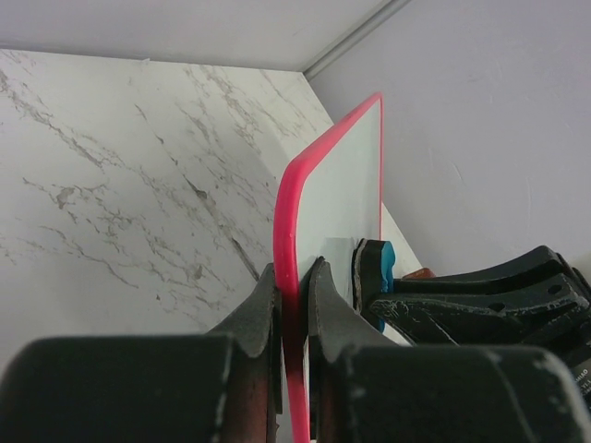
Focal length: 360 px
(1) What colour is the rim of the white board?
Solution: Pinkish red
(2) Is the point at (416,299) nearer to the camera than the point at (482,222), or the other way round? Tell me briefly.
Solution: Should be the point at (416,299).
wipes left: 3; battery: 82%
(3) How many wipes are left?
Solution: There are 3 wipes left.
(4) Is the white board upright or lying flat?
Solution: The white board is being held upright.
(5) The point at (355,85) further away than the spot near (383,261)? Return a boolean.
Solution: True
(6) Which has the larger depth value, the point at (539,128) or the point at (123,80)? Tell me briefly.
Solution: My answer is the point at (539,128).
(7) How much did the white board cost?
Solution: Can't tell from the photo
